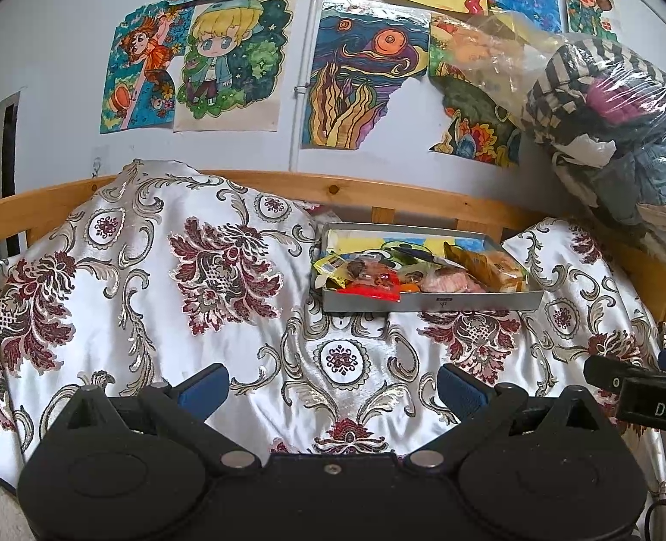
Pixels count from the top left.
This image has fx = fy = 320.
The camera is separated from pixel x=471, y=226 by 25.8 in.
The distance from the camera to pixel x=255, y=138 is 26.1 in.
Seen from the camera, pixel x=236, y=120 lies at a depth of 25.5 in.
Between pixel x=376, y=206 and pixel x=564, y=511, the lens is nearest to pixel x=564, y=511.
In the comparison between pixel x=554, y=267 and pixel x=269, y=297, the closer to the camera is pixel x=269, y=297.
